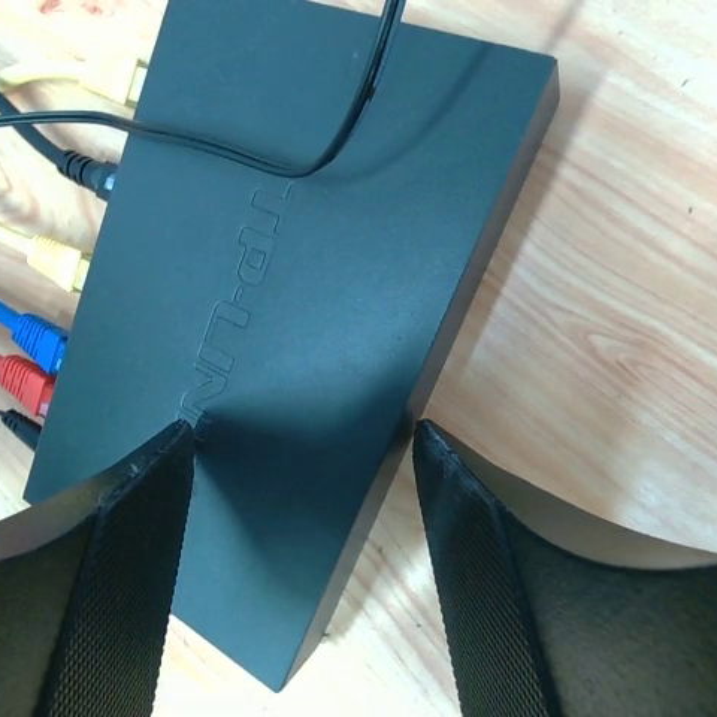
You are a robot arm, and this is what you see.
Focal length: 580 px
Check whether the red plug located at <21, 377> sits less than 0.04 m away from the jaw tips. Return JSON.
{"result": false}

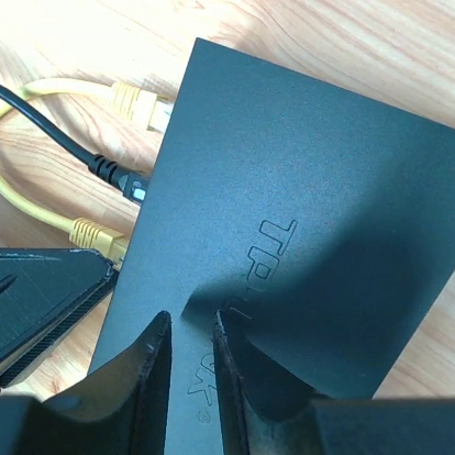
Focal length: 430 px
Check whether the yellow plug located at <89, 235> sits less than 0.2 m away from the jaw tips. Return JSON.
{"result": true}

